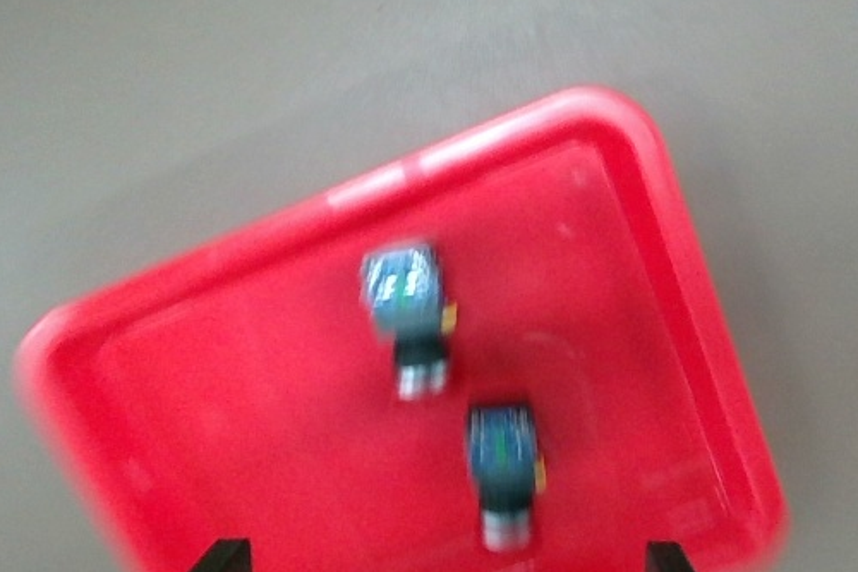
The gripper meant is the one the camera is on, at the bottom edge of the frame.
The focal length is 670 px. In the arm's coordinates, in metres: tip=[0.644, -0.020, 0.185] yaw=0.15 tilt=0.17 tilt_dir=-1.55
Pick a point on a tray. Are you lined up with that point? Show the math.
Tray: pixel (659, 229)
Going straight down, the gripper lands at: (481, 328)
Gap right in the picture ≈ 0.087 m
Gap up in the picture ≈ 0.055 m
Picture right, in the arm's axes = (cos(yaw), sin(yaw)) = (cos(0.15), sin(0.15)) = (0.989, 0.149)
Picture up, in the arm's axes = (-sin(yaw), cos(yaw)) = (-0.149, 0.989)
Move = gap right × picture right + gap up × picture up = 0.087 × (0.989, 0.149) + 0.055 × (-0.149, 0.989) = (0.078, 0.067) m
New position = tip + move = (0.644, -0.020) + (0.078, 0.067) = (0.722, 0.047) m
Length of the move = √(0.078² + 0.067²) = 0.103 m
Lined up (within 0.02 m)? 0.103 ≥ 0.02, so no
